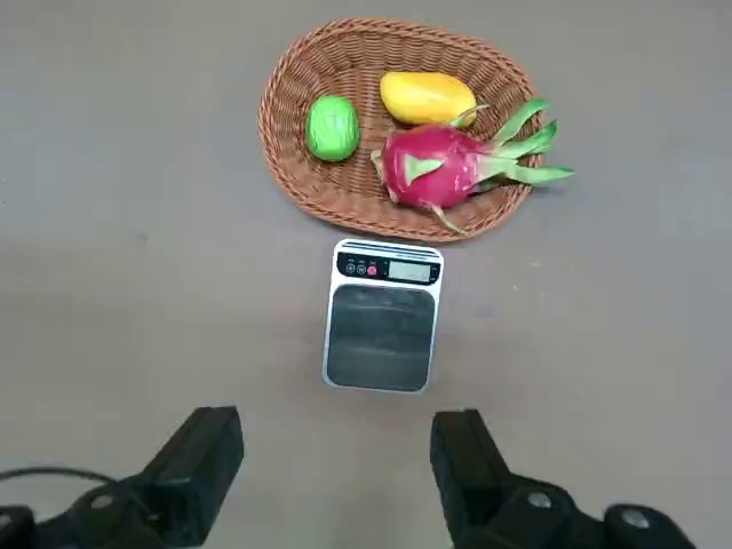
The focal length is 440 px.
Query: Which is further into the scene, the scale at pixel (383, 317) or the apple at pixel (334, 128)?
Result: The scale
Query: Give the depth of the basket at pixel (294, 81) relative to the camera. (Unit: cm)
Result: 54.9 centimeters
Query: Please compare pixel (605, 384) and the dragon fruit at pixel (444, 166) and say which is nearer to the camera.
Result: The dragon fruit at pixel (444, 166)
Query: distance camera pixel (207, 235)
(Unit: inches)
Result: 24.0 inches
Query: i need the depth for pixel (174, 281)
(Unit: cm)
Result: 61.9 centimeters
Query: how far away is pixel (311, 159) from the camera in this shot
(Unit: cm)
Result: 59.2 centimeters
